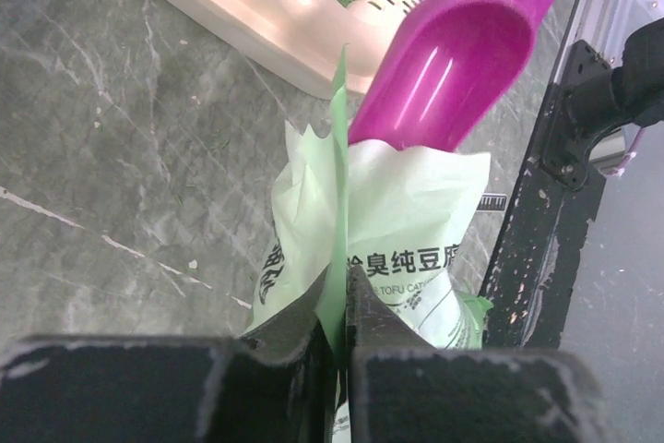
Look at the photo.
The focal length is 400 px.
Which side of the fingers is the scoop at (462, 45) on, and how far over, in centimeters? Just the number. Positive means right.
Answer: 5.0
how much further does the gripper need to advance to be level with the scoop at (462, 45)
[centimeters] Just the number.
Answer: 9.4
